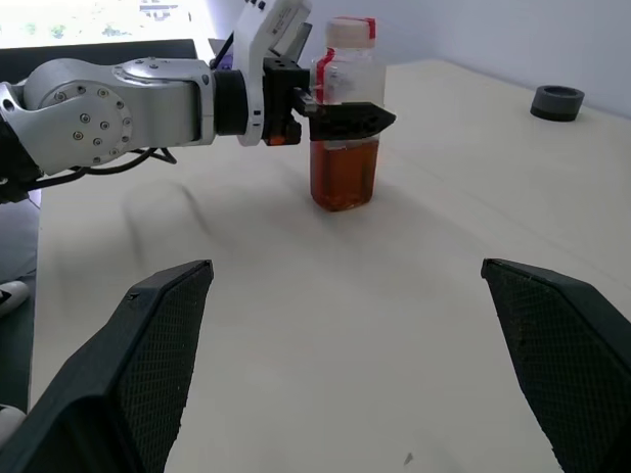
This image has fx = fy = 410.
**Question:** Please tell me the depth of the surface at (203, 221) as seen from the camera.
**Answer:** That's 388 mm.

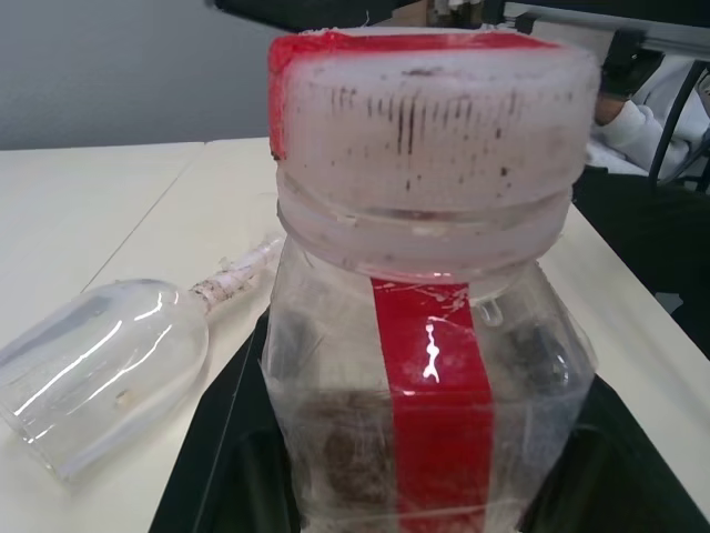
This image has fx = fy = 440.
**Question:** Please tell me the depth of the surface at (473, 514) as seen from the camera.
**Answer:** That's 61 mm.

